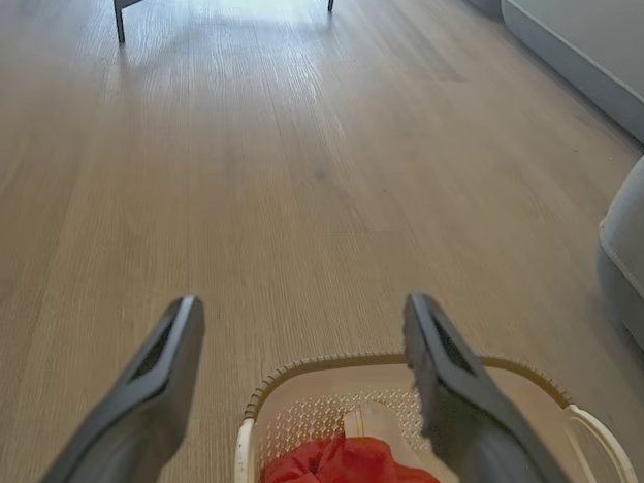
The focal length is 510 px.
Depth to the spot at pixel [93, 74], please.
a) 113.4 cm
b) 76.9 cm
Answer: a
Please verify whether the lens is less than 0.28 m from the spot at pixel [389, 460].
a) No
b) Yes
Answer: a
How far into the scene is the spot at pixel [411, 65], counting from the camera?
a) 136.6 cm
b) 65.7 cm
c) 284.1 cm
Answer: a
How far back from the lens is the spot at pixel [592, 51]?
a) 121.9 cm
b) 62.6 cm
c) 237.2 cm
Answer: a
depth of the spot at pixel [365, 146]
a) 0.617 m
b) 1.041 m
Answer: b
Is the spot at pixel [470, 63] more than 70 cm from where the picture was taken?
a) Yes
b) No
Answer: a
